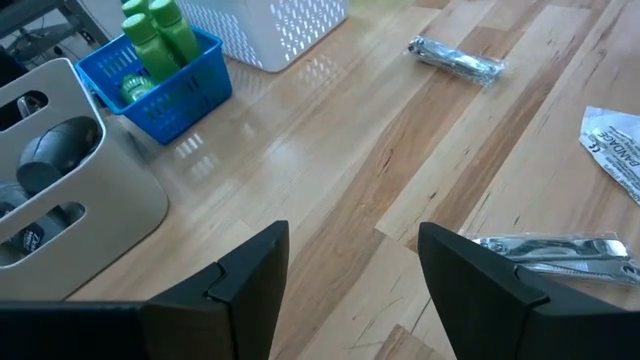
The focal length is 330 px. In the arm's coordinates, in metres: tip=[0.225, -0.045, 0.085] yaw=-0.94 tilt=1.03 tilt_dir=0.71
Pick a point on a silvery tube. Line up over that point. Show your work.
Silvery tube: pixel (556, 249)
Spot straight below the gripper: (362, 317)
Offset right in the picture ≈ 0.105 m
Offset up in the picture ≈ 0.025 m
Picture right, in the arm's axes = (cos(yaw), sin(yaw)) = (cos(-0.94), sin(-0.94)) = (0.590, -0.808)
Picture up, in the arm's axes = (-sin(yaw), cos(yaw)) = (0.808, 0.590)
Move = offset right · picture right + offset up · picture up = 0.105 · (0.590, -0.808) + 0.025 · (0.808, 0.590) = (0.082, -0.070) m
Goal = tip + move = (0.225, -0.045) + (0.082, -0.070) = (0.307, -0.115) m
Length of the move = √(0.082² + (-0.070)²) = 0.108 m
Already lined up (within 0.02 m)? 0.108 ≥ 0.02, so no
